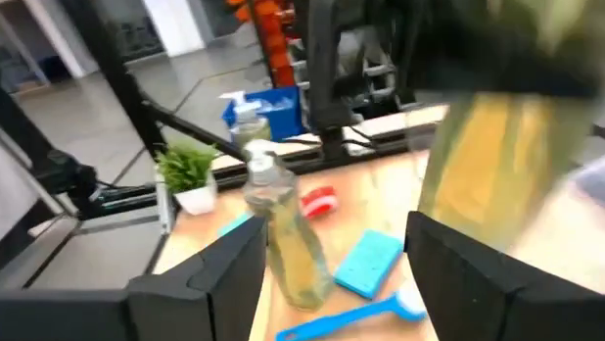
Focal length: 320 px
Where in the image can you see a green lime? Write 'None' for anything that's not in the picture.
None
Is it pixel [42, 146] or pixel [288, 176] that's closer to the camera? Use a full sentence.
Between pixel [288, 176] and pixel [42, 146], the nearer to the camera turns out to be pixel [288, 176].
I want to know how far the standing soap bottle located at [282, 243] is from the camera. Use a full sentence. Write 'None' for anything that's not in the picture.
In this image, the depth of the standing soap bottle located at [282, 243] is roughly 15.0 inches.
